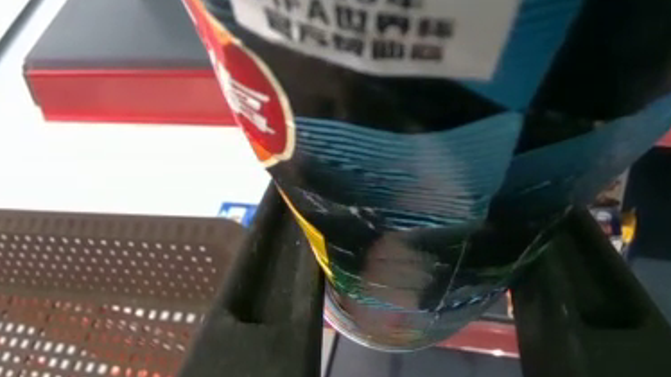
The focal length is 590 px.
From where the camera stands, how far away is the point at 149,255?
0.386m

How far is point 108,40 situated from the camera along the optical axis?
406mm

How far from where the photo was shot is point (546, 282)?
8.6cm

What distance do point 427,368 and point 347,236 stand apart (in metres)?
0.822

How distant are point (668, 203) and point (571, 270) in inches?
25.69

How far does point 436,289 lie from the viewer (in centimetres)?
8.7

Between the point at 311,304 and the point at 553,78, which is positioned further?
the point at 311,304

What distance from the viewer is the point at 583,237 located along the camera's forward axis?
0.293 feet

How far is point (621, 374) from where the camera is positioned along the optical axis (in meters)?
0.070

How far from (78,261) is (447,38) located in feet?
1.380

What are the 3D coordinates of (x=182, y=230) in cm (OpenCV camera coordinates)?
(-9.4, 2.6, 36.7)

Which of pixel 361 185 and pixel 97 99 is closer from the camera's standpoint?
pixel 361 185

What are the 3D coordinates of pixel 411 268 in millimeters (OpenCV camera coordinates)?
(10, 11, 79)

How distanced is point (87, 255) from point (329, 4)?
40.6cm

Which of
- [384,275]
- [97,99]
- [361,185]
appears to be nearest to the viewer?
[361,185]

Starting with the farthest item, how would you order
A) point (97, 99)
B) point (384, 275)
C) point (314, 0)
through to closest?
point (97, 99)
point (384, 275)
point (314, 0)

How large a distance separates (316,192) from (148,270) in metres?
0.359

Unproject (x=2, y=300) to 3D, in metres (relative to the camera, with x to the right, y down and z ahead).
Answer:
(-0.252, 0.085, 0.457)

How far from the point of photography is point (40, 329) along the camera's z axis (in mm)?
440

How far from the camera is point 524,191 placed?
0.198ft

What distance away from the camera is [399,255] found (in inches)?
2.99

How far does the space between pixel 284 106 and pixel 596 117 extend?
28 mm
